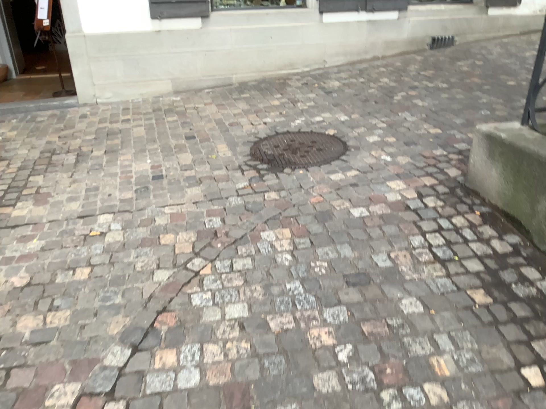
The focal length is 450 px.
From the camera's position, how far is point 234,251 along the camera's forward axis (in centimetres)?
231

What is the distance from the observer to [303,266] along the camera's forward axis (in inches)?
86.1

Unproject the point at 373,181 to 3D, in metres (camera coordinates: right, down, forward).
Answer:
(0.67, -0.15, 2.91)

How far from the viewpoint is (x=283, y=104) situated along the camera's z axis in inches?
175

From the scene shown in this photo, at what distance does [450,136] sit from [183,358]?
8.94ft

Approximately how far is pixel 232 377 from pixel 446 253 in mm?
1248

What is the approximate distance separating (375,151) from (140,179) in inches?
66.2

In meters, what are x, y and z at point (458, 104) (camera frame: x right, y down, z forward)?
(1.70, -0.90, 4.04)

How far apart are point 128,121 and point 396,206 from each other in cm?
273

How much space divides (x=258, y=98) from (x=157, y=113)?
1034mm

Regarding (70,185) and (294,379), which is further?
(70,185)

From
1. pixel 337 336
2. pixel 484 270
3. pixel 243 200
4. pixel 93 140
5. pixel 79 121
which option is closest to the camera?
pixel 337 336

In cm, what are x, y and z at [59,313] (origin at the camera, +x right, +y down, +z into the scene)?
(-90, 47, 195)

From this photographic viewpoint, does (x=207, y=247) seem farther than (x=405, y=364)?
Yes

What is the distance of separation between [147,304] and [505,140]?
6.68ft

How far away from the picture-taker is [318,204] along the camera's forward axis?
8.80 feet

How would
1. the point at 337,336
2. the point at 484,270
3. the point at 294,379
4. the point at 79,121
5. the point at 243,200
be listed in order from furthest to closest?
the point at 79,121 > the point at 243,200 > the point at 484,270 > the point at 337,336 > the point at 294,379

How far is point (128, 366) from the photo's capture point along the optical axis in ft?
5.52

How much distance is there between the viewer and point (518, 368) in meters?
1.66

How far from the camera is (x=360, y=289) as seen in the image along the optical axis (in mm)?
2033

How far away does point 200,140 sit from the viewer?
12.0ft

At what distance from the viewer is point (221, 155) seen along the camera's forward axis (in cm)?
337

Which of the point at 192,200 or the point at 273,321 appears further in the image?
the point at 192,200
